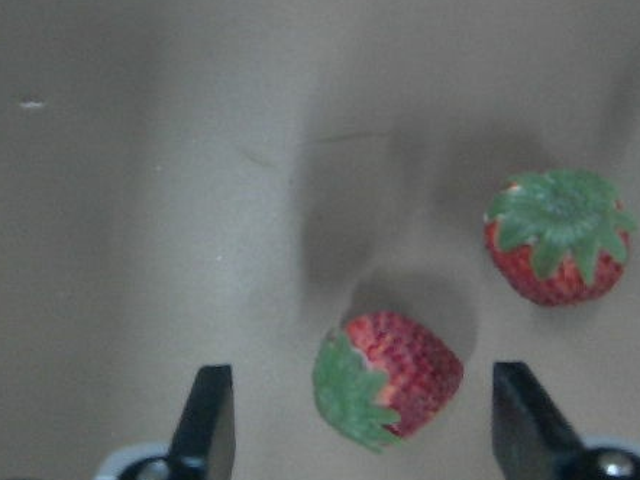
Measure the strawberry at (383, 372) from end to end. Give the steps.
Actual size ≈ 3.3 cm
Opposite edges: (331, 425), (427, 329)
Apparent size = √((427 − 331)² + (425 − 329)²) = 136 px
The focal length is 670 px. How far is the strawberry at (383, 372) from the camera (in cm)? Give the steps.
Depth = focal length × actual size / apparent size = 670 × 3.3 / 136 = 16.3 cm
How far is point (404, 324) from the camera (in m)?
0.170
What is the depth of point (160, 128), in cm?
17.0
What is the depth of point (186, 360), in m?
0.189
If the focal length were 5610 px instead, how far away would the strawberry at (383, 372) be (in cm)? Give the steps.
Depth = focal length × actual size / apparent size = 5610 × 3.3 / 136 = 136.1 cm
